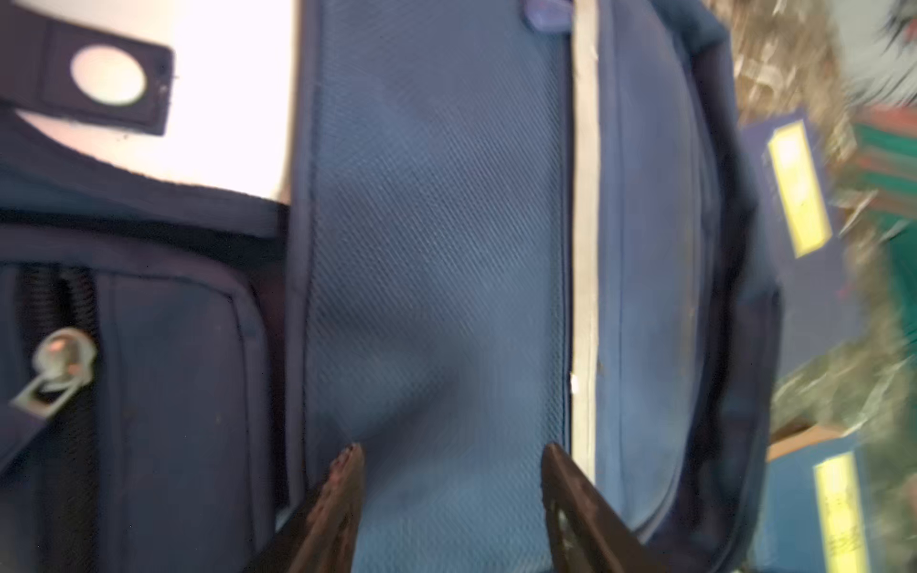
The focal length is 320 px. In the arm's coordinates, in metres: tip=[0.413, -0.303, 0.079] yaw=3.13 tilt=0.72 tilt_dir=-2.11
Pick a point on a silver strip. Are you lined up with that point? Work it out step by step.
Silver strip: pixel (585, 249)
Where the gripper would land, going straight down: (437, 447)
Offset right in the image ≈ 0.057 m
Offset up in the image ≈ 0.065 m
Image right, in the arm's axes = (cos(yaw), sin(yaw)) = (cos(3.13), sin(3.13)) = (-1.000, 0.012)
Image up, in the arm's axes = (-sin(yaw), cos(yaw)) = (-0.012, -1.000)
Move = offset right × image right + offset up × image up = 0.057 × (-1.000, 0.012) + 0.065 × (-0.012, -1.000) = (-0.058, -0.064) m
New position = tip + move = (0.413, -0.303) + (-0.058, -0.064) = (0.355, -0.367) m
Distance to move = √((-0.058)² + (-0.064)²) = 0.086 m
Lined up (within 0.02 m)? 0.086 ≥ 0.02, so no
